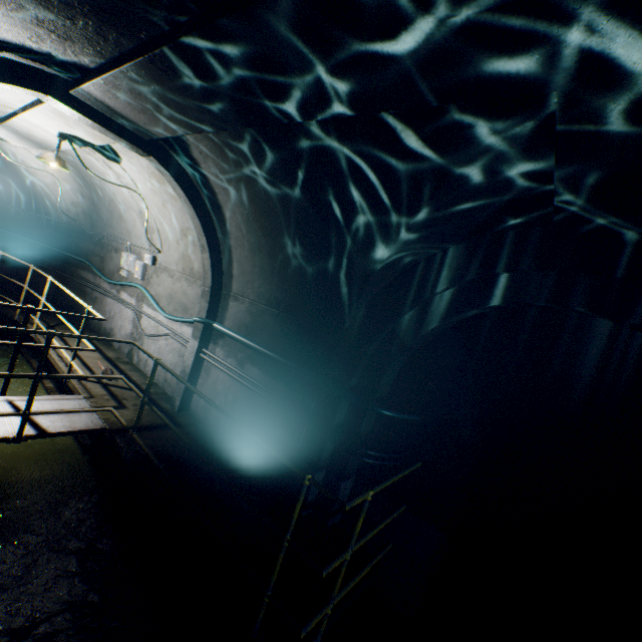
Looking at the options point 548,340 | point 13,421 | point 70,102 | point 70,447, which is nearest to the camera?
point 548,340

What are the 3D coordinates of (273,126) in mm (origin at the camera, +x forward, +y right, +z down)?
(2814, -418, -1702)

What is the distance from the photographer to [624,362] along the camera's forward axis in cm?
283

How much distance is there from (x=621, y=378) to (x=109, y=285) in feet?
32.4

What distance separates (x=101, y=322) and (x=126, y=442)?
5.40m

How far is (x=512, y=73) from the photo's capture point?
4.77 feet

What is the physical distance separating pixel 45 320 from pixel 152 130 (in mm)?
6853

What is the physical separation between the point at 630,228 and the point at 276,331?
3828 millimetres

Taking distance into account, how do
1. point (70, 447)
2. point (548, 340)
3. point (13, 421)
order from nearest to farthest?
1. point (548, 340)
2. point (13, 421)
3. point (70, 447)

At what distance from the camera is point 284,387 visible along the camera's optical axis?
4.50m

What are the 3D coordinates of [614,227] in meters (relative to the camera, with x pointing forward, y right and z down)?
(2.40, 2.19, -0.70)

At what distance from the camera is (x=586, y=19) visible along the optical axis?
115cm

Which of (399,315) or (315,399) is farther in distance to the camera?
(315,399)

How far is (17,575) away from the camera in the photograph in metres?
3.17

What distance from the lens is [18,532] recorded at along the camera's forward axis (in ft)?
11.8

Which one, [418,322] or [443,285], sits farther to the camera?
[418,322]

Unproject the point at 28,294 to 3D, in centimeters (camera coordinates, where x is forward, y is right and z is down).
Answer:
(955, -870, -79)

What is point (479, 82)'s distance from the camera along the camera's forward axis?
1.56 metres

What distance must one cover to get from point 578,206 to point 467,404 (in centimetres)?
212

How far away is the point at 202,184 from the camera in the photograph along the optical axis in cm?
452

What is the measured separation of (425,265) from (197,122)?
2688 mm

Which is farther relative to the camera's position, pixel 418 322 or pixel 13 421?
pixel 13 421

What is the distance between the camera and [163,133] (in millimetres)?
3611
